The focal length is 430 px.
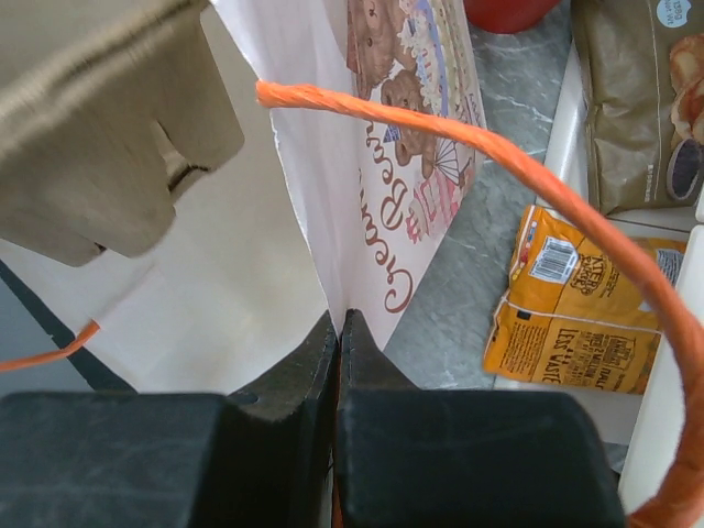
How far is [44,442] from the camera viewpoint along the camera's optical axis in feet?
0.103

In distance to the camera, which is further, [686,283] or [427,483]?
[686,283]

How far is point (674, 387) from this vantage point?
232mm

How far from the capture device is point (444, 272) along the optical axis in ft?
1.459

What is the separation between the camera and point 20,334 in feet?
1.452

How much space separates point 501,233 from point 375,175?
31.6cm

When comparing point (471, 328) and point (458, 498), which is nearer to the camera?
point (458, 498)

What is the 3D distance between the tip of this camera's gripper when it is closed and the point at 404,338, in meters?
0.317

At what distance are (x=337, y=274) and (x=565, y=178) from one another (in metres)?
0.351

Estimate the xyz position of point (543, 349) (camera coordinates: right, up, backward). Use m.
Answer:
(0.175, -0.084, -0.411)

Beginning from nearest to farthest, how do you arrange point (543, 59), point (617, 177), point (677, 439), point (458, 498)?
1. point (458, 498)
2. point (677, 439)
3. point (617, 177)
4. point (543, 59)

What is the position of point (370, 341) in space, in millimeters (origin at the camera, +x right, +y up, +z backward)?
(2, -20, -108)

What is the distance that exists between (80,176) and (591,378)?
1.485 feet

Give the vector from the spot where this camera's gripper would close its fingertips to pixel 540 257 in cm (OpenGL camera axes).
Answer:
(17.0, 2.2, -24.5)

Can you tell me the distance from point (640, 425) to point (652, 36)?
1.006 feet

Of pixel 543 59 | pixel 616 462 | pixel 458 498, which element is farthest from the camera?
pixel 616 462

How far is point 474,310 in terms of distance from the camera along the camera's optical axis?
17.81 inches

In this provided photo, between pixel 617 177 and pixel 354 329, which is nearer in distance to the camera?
pixel 354 329

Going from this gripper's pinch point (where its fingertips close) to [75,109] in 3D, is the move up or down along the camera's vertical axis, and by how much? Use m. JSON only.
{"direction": "up", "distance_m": 0.054}

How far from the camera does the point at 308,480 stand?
6.0 centimetres

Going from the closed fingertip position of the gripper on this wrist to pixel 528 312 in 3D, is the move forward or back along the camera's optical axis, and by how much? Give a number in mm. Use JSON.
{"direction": "forward", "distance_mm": 251}

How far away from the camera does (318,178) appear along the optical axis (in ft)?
0.379

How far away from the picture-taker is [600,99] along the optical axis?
0.373 meters

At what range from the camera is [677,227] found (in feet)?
1.305

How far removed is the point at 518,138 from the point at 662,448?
0.961ft

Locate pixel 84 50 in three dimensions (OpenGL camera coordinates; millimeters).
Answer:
(-65, 50, -101)

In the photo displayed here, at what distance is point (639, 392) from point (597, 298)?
0.118m
